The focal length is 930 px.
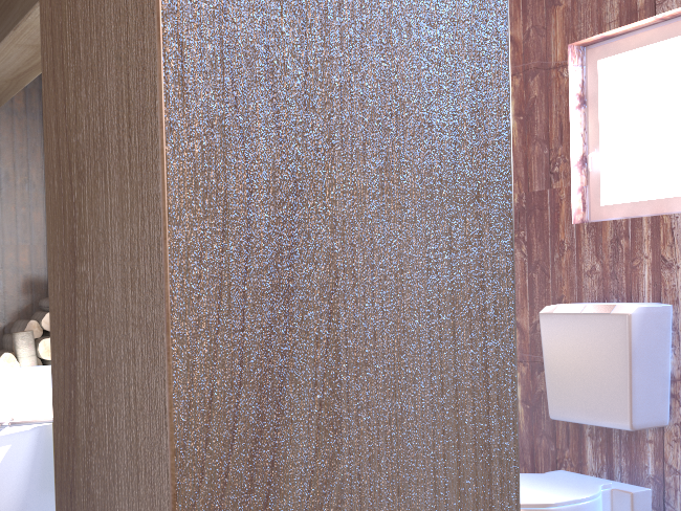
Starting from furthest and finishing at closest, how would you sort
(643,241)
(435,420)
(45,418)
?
1. (45,418)
2. (643,241)
3. (435,420)

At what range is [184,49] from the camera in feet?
1.71

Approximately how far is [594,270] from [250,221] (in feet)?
8.56

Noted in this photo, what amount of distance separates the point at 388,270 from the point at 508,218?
11 cm

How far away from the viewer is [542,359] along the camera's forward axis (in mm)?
3195

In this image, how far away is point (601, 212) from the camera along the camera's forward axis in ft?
10.1

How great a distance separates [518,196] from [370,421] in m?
2.80

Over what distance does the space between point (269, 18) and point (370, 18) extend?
72 millimetres

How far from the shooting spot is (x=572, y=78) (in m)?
3.11

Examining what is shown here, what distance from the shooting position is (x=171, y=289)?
1.68 feet

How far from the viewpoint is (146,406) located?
0.54 meters

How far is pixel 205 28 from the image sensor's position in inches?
20.9

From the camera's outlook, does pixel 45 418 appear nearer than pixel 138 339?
No

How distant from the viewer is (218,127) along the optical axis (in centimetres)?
53

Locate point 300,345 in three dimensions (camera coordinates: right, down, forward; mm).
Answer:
(-24, 54, 553)

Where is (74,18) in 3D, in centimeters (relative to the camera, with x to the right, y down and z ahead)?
(-19, -17, 65)

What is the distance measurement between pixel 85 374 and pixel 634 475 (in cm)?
254

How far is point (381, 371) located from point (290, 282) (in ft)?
0.28

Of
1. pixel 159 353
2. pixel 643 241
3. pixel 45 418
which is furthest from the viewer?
pixel 45 418

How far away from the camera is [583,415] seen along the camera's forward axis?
282 cm

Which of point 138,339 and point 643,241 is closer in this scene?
point 138,339

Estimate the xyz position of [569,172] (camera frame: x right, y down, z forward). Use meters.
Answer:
(0.74, -0.27, 3.10)

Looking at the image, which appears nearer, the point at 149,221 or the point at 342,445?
the point at 149,221
